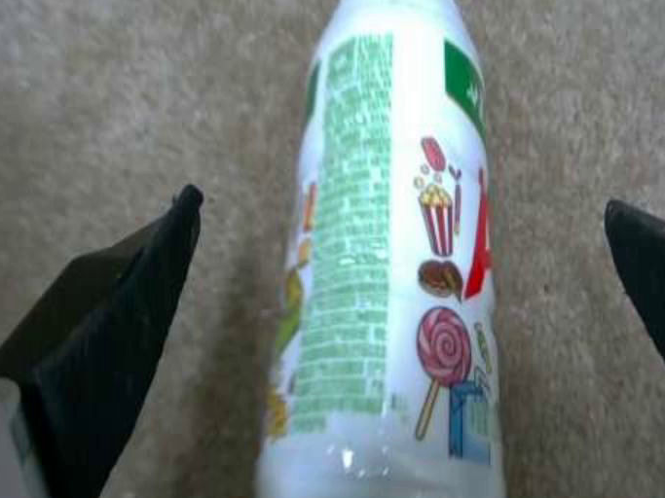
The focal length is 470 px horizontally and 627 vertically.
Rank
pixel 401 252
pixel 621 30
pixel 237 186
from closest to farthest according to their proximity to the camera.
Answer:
1. pixel 401 252
2. pixel 237 186
3. pixel 621 30

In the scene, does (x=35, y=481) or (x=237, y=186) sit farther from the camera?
(x=237, y=186)

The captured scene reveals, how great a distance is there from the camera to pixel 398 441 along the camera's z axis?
8.1 cm

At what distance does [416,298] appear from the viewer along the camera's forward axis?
89 millimetres

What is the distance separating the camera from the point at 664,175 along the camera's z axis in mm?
162

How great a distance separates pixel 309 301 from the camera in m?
0.095

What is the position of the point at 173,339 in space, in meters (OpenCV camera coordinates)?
(-0.044, 0.019, 0.137)

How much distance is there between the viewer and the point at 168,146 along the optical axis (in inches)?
6.26

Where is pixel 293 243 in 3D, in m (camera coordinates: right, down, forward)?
(-0.009, -0.001, 0.107)

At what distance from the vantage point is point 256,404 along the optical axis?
133 millimetres

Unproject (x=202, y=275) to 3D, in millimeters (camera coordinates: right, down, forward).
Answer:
(-39, 6, 144)

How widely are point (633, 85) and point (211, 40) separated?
164 millimetres

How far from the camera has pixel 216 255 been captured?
14.7cm

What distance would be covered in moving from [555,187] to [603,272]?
0.027 meters

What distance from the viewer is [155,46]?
172 millimetres

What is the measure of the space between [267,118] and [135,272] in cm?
8.2

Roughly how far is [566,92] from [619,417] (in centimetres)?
9.2

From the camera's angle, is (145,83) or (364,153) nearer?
(364,153)

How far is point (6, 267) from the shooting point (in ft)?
0.469

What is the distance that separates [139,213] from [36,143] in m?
0.040

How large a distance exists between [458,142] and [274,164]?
0.072 m

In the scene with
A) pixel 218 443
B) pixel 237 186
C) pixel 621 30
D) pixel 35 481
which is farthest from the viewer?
pixel 621 30

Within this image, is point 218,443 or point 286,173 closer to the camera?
point 218,443
